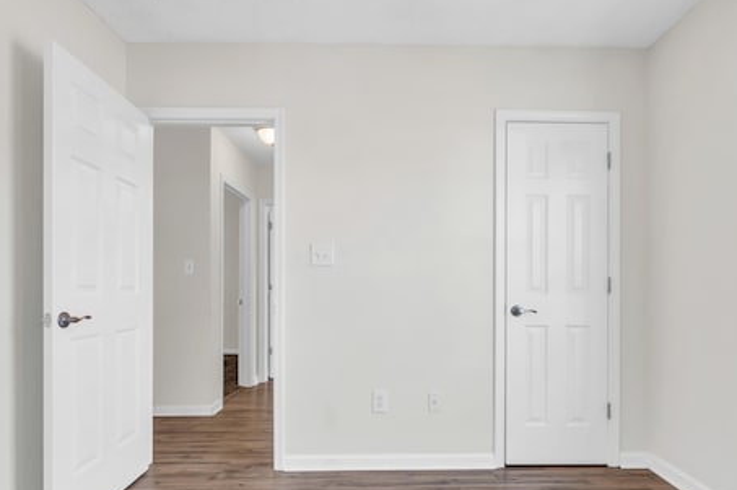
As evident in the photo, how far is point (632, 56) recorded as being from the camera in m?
3.11

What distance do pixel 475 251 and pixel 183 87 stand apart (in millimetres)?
1895

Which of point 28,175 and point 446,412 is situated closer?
point 28,175

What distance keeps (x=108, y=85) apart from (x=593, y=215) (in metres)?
2.61

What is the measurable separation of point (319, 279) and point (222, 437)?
147 cm

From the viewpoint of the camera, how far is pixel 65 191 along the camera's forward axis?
2.25 metres

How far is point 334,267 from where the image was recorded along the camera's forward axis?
304cm

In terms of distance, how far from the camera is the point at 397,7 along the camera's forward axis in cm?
272

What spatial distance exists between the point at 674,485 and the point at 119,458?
2.80 meters

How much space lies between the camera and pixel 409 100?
10.2 ft

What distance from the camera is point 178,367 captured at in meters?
4.31

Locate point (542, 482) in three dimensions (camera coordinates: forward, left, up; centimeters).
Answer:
(268, -91, -124)

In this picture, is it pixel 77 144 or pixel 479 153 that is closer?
pixel 77 144

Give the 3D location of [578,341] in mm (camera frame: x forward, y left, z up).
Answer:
(2974, -1200, -549)

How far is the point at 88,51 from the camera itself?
2808 mm

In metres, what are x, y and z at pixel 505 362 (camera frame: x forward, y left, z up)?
(2.97, -0.78, -0.67)

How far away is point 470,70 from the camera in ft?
10.2

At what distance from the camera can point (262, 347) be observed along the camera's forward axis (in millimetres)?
5783

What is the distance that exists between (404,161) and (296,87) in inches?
29.0

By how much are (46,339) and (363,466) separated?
170 cm
